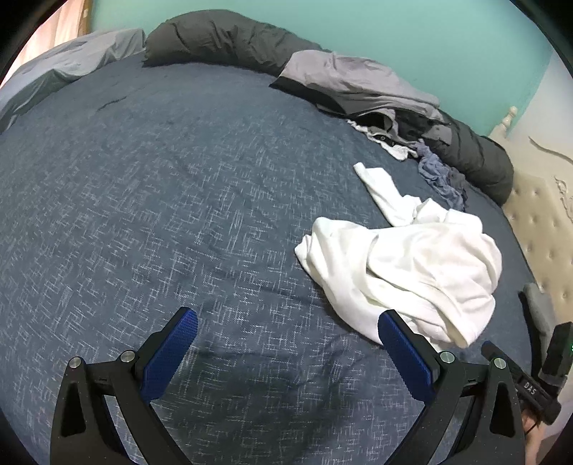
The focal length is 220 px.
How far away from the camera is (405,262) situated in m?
0.244

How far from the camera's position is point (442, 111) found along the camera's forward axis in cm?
70.1

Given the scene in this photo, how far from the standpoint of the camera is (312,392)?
167 millimetres

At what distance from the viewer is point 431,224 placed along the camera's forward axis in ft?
0.845

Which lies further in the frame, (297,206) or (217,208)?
(297,206)

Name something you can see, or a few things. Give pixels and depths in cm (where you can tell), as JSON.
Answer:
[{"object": "blue-grey garment", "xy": [441, 175], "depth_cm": 51.4}, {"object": "dark blue bed cover", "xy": [161, 200], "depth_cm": 21.4}, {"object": "crumpled white shirt", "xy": [405, 265], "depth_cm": 24.3}, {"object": "tufted cream headboard", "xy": [537, 222]}, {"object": "dark rolled duvet", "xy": [222, 39]}]

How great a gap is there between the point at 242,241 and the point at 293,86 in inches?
20.99

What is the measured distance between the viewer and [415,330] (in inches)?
8.40

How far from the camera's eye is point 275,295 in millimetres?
208

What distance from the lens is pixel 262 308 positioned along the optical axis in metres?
0.197

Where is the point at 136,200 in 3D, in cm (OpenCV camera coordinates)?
(-17.0, -4.9, 20.2)

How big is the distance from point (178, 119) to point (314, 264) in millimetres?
343

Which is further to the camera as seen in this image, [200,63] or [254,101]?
[200,63]

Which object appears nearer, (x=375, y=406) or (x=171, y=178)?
(x=375, y=406)

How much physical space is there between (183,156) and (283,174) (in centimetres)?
14.5

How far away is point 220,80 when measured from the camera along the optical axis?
473mm

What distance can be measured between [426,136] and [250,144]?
28.26 inches

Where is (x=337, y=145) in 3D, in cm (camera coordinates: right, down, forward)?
(10.6, -21.0, 42.7)
